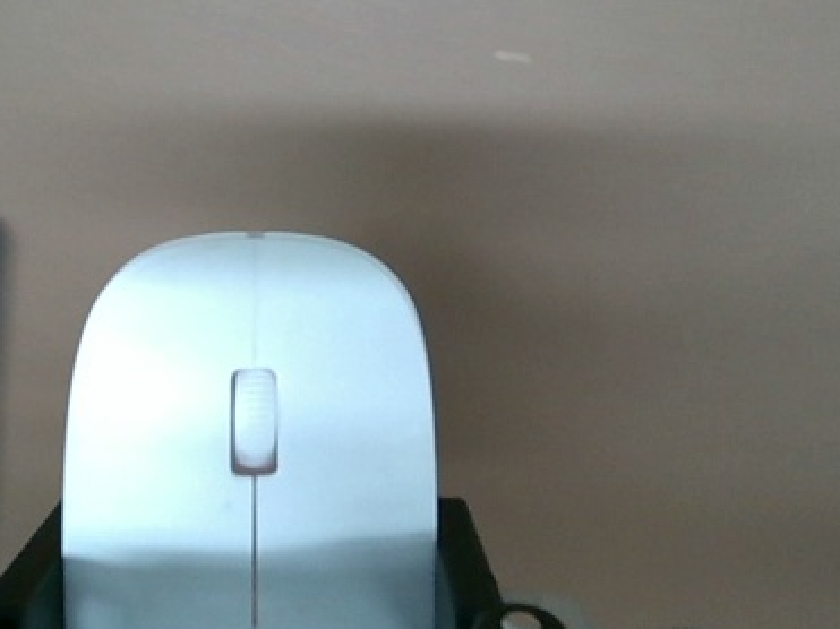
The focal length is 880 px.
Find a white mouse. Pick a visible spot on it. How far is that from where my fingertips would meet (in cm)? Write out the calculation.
Where the fingertips would meet: at (259, 540), depth ≈ 16.4 cm
White mouse: at (250, 492), depth ≈ 13.9 cm
Forward = object depth - fingertip depth = 13.9 - 16.4 = -2.5 cm
Right of the fingertips ≈ 0.0 cm
Down from the fingertips ≈ -1.7 cm
Straight-line distance = √(forward² + right² + down²) = √((-2.5)² + 0.0² + (-1.7)²) = 3.0 cm
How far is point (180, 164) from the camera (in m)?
0.278
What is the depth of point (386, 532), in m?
0.139
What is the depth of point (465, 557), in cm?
13.1
